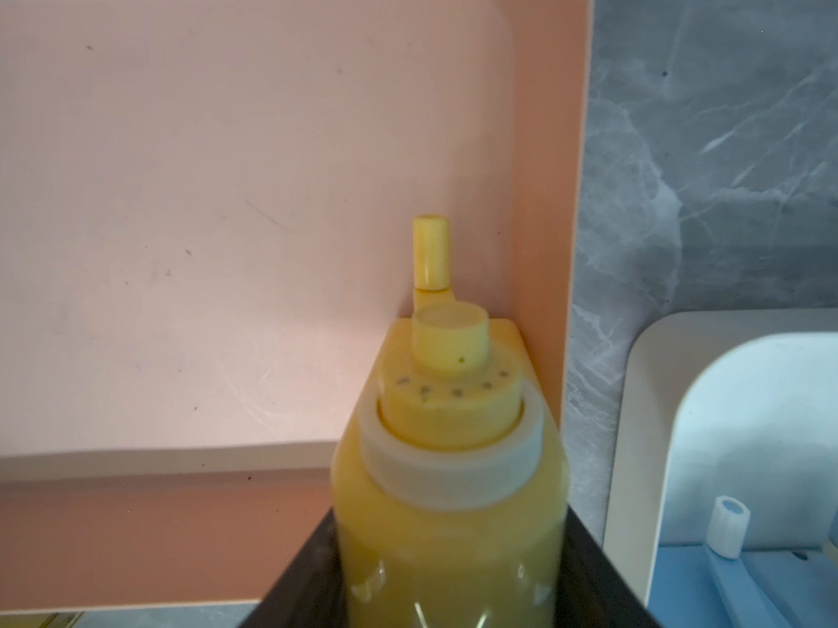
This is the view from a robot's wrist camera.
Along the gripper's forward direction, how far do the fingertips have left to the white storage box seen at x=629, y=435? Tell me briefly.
Around 4.0 cm to go.
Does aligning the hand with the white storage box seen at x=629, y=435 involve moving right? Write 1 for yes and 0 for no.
1
